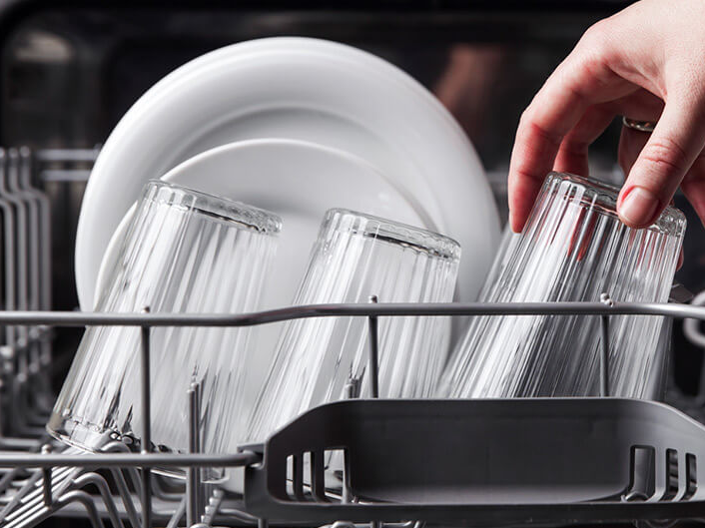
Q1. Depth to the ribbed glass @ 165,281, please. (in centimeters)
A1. I'd estimate 56.9 centimeters.

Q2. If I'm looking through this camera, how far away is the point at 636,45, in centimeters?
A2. Depth: 63.3 centimeters.

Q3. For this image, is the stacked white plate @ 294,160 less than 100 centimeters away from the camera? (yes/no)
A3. Yes.

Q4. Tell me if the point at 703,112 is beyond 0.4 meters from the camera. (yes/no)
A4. Yes.

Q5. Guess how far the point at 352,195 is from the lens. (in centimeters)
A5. That's 66.9 centimeters.

